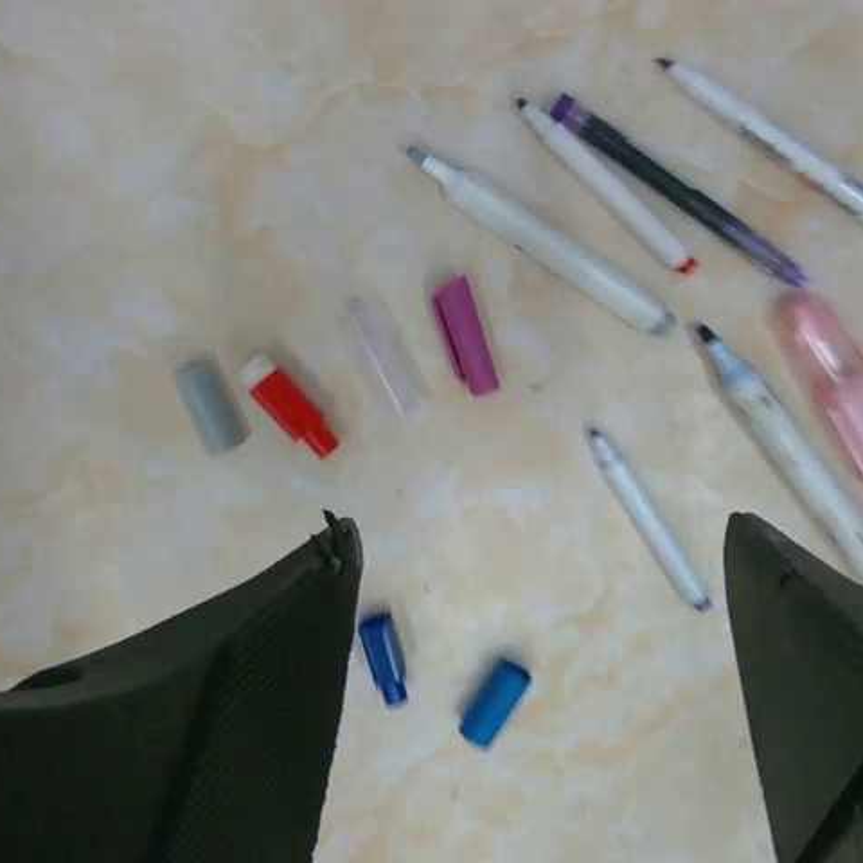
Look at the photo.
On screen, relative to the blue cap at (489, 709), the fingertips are higher.
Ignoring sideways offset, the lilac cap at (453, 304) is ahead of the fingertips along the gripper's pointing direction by 0.128 m.
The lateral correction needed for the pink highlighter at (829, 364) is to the right.
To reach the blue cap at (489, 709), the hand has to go left.
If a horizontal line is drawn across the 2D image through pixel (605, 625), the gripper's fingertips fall above it.
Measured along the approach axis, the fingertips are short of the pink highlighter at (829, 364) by 0.132 m.
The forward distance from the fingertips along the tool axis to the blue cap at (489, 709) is 0.027 m.
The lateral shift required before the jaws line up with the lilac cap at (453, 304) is 0.033 m left.
